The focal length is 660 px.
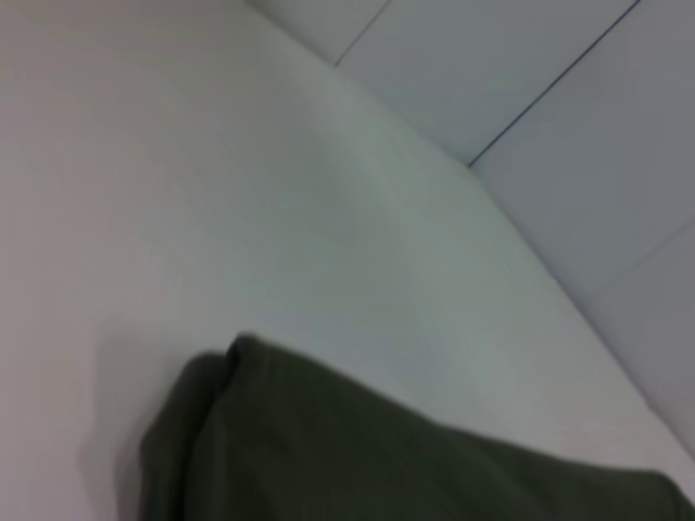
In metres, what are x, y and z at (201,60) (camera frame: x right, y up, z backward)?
(-0.128, 0.190, -0.617)

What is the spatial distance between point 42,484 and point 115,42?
384 millimetres

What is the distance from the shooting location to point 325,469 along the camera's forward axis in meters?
0.279

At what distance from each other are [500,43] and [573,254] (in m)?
0.374

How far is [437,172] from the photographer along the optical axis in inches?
41.43

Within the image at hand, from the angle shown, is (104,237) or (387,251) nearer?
(104,237)

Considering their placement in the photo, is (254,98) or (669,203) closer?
(254,98)

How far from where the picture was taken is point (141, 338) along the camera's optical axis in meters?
0.282

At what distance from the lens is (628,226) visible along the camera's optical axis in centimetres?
103.9

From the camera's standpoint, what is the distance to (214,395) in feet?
0.898

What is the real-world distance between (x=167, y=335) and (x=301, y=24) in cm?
80.9

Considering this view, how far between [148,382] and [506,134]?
111.6 centimetres

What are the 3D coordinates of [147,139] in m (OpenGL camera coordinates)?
(-0.122, 0.079, -0.421)

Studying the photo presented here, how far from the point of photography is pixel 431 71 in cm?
112.2

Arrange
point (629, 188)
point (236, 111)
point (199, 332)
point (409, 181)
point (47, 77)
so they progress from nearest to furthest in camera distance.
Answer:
point (199, 332) → point (47, 77) → point (236, 111) → point (409, 181) → point (629, 188)

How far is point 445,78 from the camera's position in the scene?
1.140 m

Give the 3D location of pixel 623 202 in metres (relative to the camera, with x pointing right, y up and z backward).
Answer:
(0.450, 0.099, -1.058)

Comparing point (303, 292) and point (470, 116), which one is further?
point (470, 116)

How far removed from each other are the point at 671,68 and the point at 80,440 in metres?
1.108

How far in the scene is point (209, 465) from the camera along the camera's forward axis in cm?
24.0

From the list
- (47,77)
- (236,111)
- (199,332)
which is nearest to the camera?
(199,332)

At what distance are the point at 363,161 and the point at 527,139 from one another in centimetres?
57.3

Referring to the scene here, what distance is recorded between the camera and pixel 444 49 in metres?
1.098
